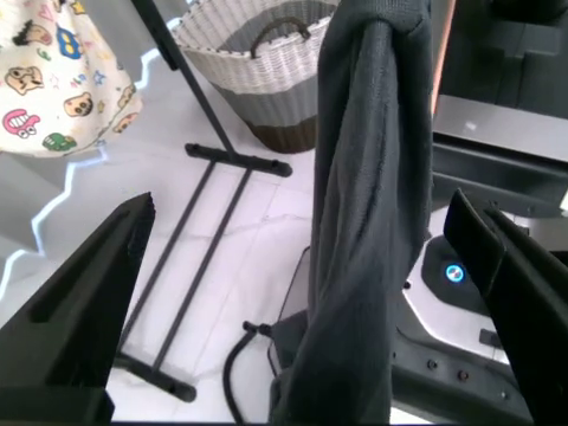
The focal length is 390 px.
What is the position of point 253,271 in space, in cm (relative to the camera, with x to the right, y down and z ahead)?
(-9.0, 17.6, 114.0)

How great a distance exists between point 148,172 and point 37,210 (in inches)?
16.98

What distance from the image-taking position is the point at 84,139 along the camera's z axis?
2.126 feet

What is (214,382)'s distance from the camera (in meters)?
1.018

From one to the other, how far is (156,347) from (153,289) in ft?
0.582

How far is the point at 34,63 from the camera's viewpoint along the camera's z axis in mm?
570

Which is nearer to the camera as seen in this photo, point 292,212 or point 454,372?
point 454,372

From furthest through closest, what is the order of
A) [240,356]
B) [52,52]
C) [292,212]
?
[292,212] > [240,356] > [52,52]

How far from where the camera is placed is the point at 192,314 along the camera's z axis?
1117 millimetres

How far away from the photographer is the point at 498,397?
314 millimetres

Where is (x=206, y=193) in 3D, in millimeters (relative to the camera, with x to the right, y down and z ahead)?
(-263, -65, 1294)

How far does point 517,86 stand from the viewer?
15.99 inches

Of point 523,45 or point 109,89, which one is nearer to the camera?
point 523,45

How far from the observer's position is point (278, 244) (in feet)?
3.820

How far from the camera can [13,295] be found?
1.272 meters

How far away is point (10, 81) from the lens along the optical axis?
22.65 inches

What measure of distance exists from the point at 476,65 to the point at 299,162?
87.2cm

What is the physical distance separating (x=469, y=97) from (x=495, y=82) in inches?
1.34

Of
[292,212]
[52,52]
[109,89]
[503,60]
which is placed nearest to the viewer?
[503,60]

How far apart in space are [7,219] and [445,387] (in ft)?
4.683

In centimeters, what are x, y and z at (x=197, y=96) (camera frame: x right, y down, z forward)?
(-23.5, -31.5, 102.7)

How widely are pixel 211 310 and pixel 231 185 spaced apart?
42.1 cm
